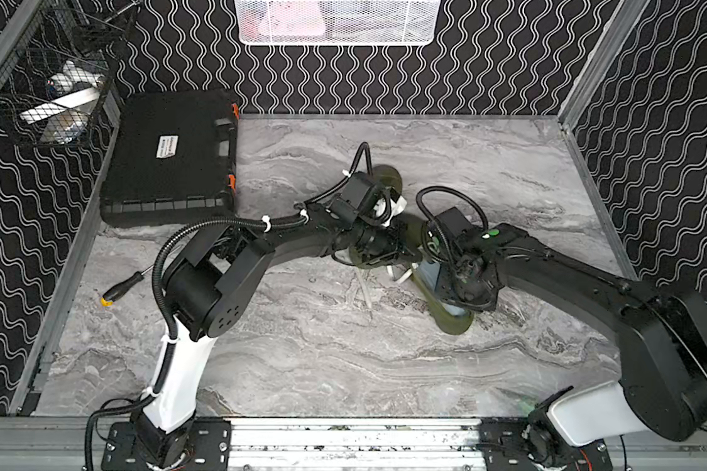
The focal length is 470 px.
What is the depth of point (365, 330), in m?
0.88
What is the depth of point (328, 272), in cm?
95.6
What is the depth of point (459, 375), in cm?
83.6
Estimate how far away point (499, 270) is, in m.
0.62
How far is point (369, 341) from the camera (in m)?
0.87
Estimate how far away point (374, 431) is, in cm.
78.6
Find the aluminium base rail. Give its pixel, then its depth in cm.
(442, 446), 77.1 cm
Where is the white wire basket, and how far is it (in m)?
(266, 17), 0.895 m
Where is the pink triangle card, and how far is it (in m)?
(296, 14), 0.884 m
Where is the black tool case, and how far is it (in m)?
(175, 157), 1.049 m
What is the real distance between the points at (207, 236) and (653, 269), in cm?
89.8
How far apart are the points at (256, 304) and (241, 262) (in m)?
0.41
